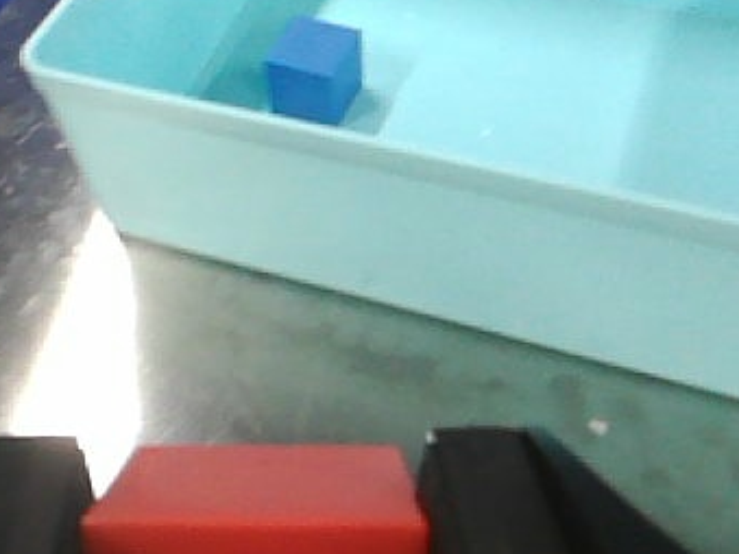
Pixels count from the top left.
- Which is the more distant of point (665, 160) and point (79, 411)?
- Point (665, 160)
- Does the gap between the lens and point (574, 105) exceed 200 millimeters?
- Yes
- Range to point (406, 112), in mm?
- ~496 millimeters
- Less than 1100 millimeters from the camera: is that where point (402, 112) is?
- Yes
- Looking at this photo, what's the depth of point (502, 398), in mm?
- ~401 millimeters
